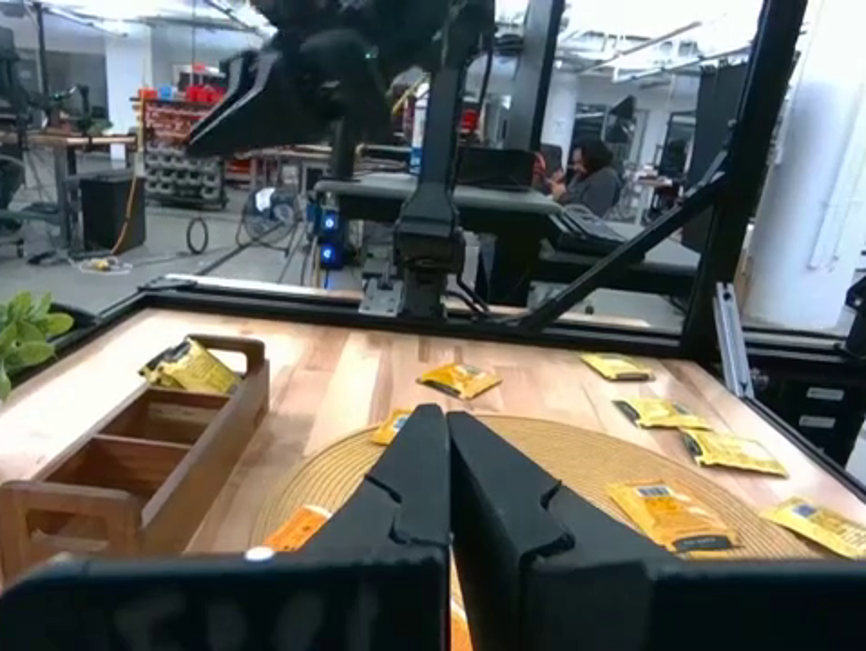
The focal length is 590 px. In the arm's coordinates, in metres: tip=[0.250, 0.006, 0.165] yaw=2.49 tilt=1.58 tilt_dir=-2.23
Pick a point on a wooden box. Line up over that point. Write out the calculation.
Wooden box: pixel (116, 499)
Spot straight below the gripper: below the picture
Offset right in the picture ≈ -0.142 m
Offset up in the picture ≈ 0.155 m
Picture right, in the arm's axes = (cos(yaw), sin(yaw)) = (cos(2.49), sin(2.49)) = (-0.795, 0.606)
Picture up, in the arm's axes = (-sin(yaw), cos(yaw)) = (-0.606, -0.795)
Move = offset right × picture right + offset up × picture up = -0.142 × (-0.795, 0.606) + 0.155 × (-0.606, -0.795) = (0.019, -0.209) m
New position = tip + move = (0.250, 0.006) + (0.019, -0.209) = (0.269, -0.203) m
Distance to move = √(0.019² + (-0.209)²) = 0.210 m
Lined up already (within 0.02 m)? 0.210 ≥ 0.02, so no
